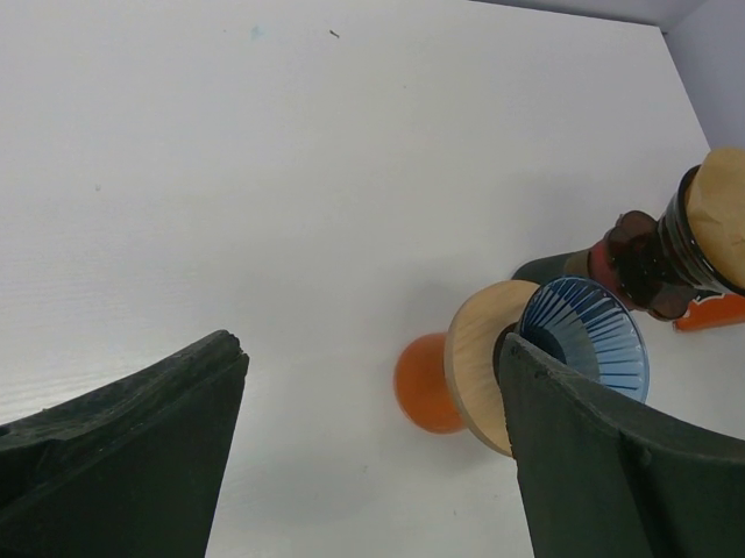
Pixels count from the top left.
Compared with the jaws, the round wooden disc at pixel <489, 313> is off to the right.
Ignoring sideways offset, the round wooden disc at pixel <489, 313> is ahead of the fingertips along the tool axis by 12 cm.
